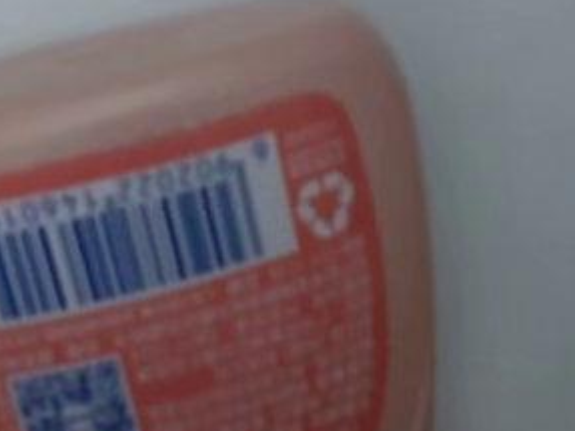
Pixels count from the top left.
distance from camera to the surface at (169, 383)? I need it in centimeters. 12.2
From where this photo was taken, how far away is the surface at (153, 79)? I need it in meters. 0.118
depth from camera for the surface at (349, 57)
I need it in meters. 0.123
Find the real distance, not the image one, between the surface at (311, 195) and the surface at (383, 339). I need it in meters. 0.018
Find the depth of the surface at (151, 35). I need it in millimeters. 126
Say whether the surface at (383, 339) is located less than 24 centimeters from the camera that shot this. Yep.
